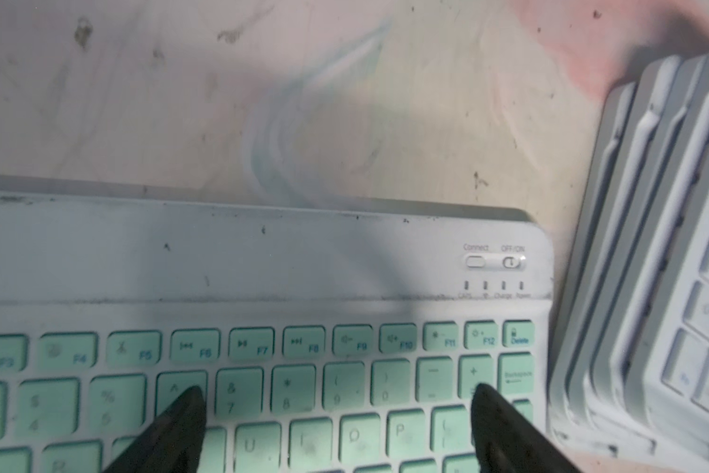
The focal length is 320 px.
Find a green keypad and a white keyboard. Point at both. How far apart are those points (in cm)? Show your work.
Green keypad: at (114, 393), depth ~ 8.7 cm
White keyboard: at (337, 324), depth ~ 10.1 cm
Gap in the image plane ~ 6.2 cm
Depth gap = 10.1 - 8.7 = 1.4 cm
Distance = sqrt(gap in the image plane**2 + depth gap**2) = sqrt(6.2**2 + 1.4**2) = 6.4 cm
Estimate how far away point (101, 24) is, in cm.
9.4
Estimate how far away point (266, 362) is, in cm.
9.5
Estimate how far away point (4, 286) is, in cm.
8.4
